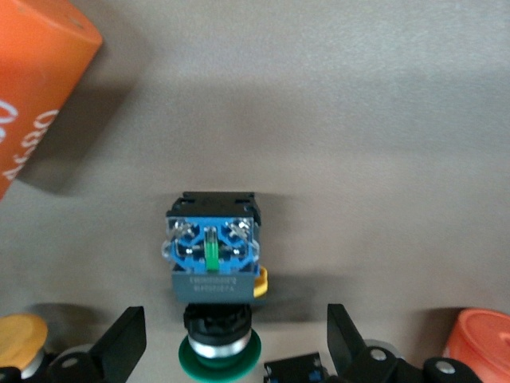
Laying a cloth over one half of the frame, right or left, which half leaves the orange cylinder @ 50,43 uncovered? right
If you pan a magnifier downward starting at the photo's top edge, which of the yellow button @ 24,331 or the orange cylinder @ 50,43 does it pass over first? the orange cylinder
If they were matching objects, which would take up more pixels in this wrist-camera shot, the yellow button @ 24,331 or the orange cylinder @ 50,43? the orange cylinder
Nudging the yellow button @ 24,331 sideways with fingers on its left side in the camera's view: toward the gripper or away from the gripper? toward the gripper
Is `depth(the yellow button @ 24,331) - depth(the orange cylinder @ 50,43)` positive or negative? positive
